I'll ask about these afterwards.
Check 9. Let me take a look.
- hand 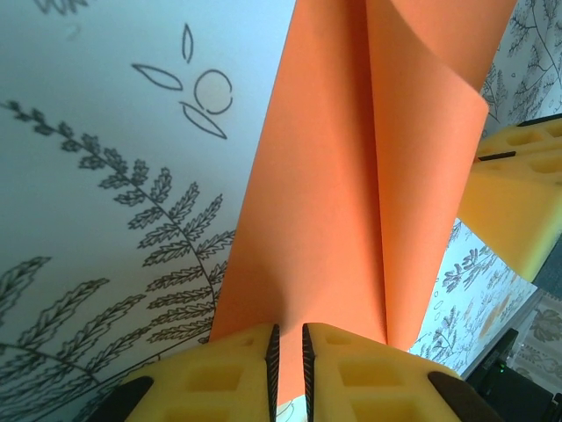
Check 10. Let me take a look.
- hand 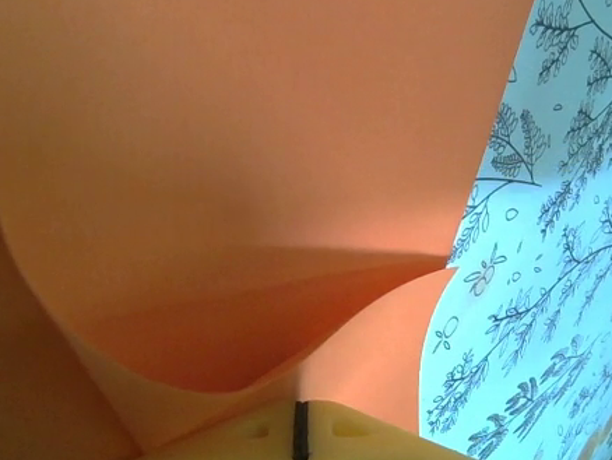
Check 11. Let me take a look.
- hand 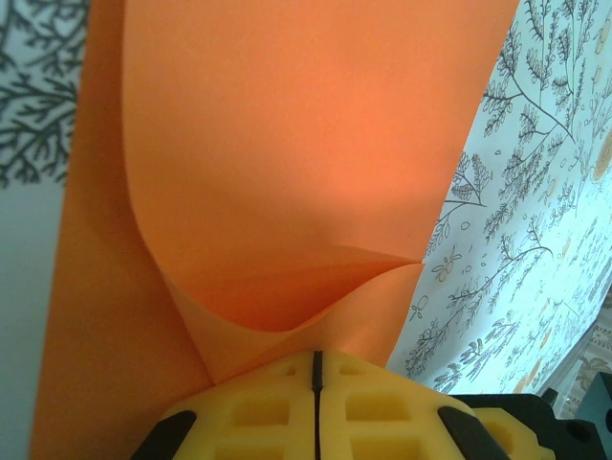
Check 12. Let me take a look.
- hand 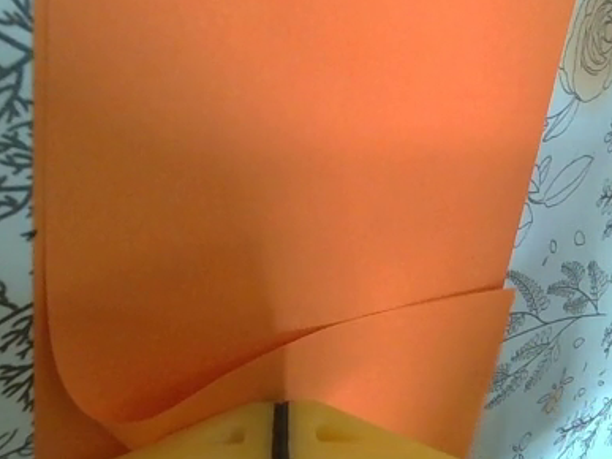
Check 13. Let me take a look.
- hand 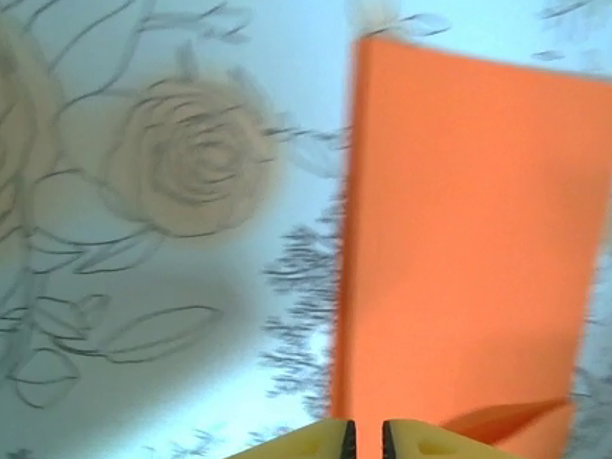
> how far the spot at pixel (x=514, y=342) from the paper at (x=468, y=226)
about 4.3 cm
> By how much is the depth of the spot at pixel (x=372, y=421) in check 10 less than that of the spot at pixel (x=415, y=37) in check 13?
3.2 cm
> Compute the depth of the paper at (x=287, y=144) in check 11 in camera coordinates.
about 6.9 cm
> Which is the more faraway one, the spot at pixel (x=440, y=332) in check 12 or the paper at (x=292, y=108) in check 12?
the spot at pixel (x=440, y=332) in check 12
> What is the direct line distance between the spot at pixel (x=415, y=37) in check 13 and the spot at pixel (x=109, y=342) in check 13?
about 8.2 cm
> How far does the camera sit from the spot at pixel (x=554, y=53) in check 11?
about 13.2 cm
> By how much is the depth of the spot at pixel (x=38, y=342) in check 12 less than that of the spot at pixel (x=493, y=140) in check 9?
6.4 cm
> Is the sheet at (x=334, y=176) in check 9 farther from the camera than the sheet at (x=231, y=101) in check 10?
yes
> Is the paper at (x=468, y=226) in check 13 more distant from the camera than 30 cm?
no
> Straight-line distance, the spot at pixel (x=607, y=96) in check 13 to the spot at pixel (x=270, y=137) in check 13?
about 10.6 cm
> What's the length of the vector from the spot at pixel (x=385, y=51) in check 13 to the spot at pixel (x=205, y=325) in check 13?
about 6.3 cm
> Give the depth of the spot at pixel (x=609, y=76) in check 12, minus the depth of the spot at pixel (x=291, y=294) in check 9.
4.3 cm
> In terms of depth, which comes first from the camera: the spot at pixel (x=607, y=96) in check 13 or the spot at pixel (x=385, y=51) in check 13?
the spot at pixel (x=385, y=51) in check 13
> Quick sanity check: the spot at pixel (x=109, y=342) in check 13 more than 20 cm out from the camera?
no
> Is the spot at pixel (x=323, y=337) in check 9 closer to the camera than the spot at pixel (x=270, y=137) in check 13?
yes
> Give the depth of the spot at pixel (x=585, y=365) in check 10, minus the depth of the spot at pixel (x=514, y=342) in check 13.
8.9 cm
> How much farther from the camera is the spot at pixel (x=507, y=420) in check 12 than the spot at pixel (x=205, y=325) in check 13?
5.6 cm
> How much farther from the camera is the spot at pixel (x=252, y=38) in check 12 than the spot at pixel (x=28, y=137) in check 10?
2.1 cm
